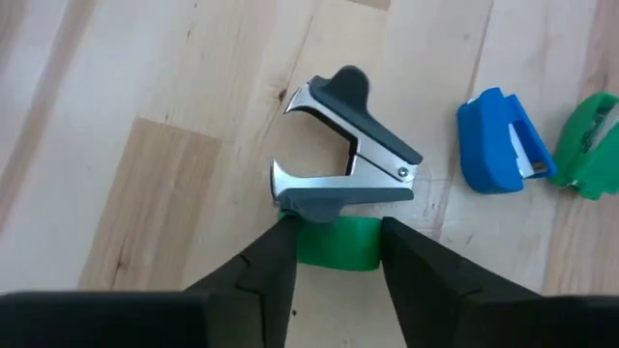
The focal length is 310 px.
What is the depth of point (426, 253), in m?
0.075
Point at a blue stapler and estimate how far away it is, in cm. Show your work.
Location: (506, 158)
Edges: (469, 101), (521, 189)
Span in the image = √((521 − 469)² + (189 − 101)²) = 102 px
Physical span ≈ 3.8 cm
Depth = focal length × physical span ÷ span in the image = 310 × 3.8 ÷ 102 = 11.5 cm
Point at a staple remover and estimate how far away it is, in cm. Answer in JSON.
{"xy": [332, 98], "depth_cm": 10.6}
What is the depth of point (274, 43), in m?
0.133
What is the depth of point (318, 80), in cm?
10.6
